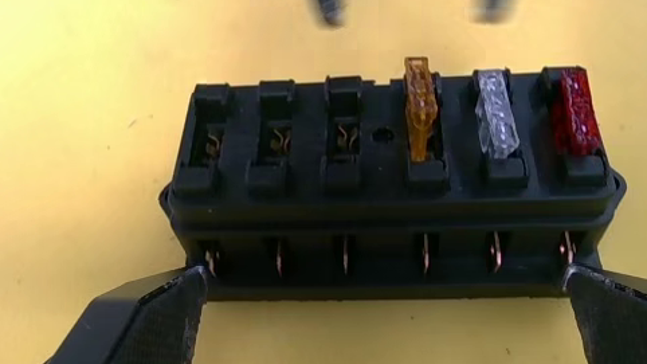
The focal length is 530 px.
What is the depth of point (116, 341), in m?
0.067
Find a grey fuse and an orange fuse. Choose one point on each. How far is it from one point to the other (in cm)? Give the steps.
Grey fuse: pixel (494, 117), depth ≈ 10.5 cm
Orange fuse: pixel (420, 108), depth ≈ 10.4 cm
Offset in the image plane ≈ 1.5 cm
Depth offset = 10.5 − 10.4 = 0.1 cm
Straight-line distance = √(offset in the image plane² + depth offset²) = √(1.5² + 0.1²) = 1.5 cm
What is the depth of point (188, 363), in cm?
9.1
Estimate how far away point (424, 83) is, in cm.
10.7
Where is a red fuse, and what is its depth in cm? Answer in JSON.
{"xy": [573, 110], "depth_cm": 10.3}
